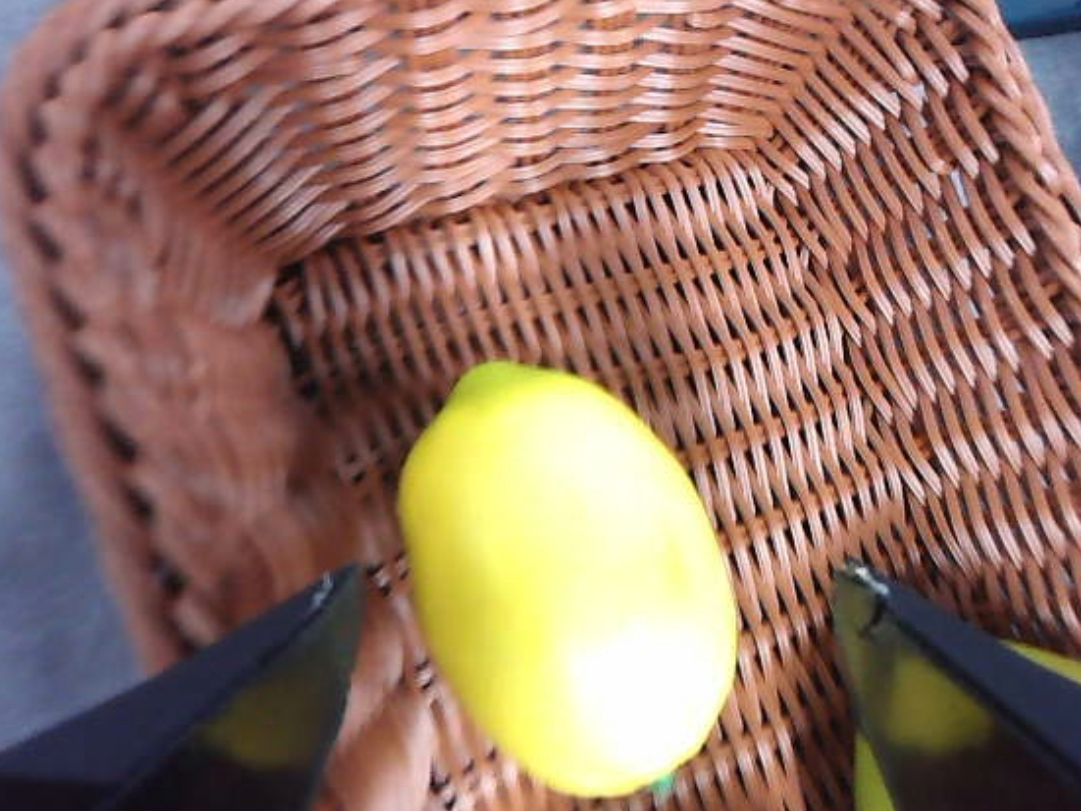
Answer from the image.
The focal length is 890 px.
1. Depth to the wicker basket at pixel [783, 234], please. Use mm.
Approximately 234 mm.
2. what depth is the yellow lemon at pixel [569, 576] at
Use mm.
Looks like 148 mm.
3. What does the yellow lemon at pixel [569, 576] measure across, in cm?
Around 6 cm across.
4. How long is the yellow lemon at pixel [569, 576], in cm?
My estimate is 8 cm.
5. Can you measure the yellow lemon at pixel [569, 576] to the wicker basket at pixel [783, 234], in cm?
roughly 13 cm
